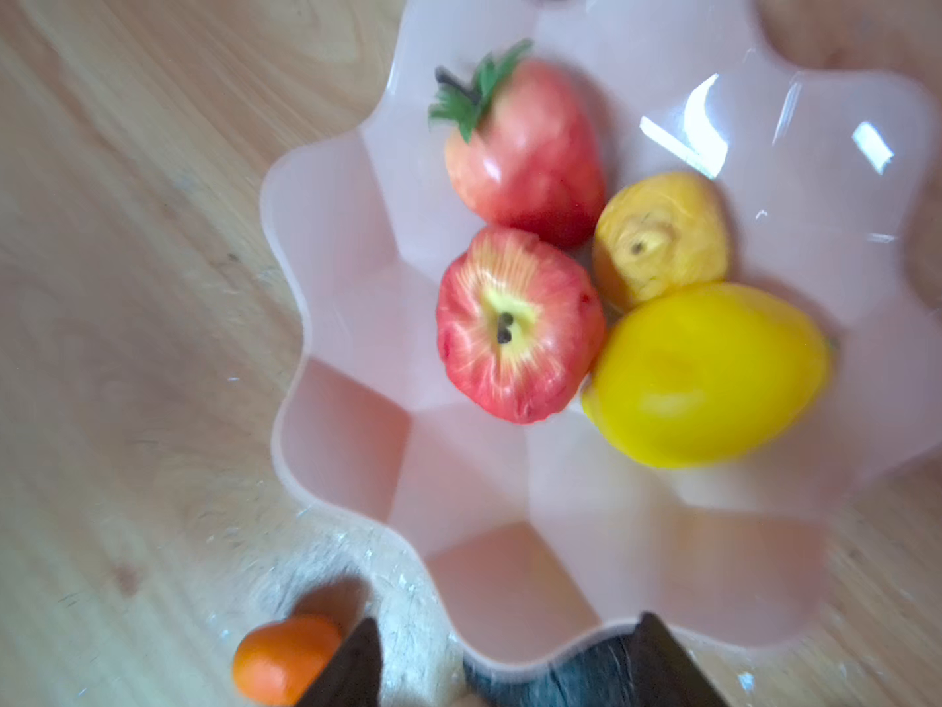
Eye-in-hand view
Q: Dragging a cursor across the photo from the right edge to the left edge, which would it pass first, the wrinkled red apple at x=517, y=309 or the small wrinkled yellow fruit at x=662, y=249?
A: The small wrinkled yellow fruit.
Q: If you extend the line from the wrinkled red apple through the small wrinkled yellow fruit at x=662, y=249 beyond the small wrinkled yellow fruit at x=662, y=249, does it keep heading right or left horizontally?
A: Right.
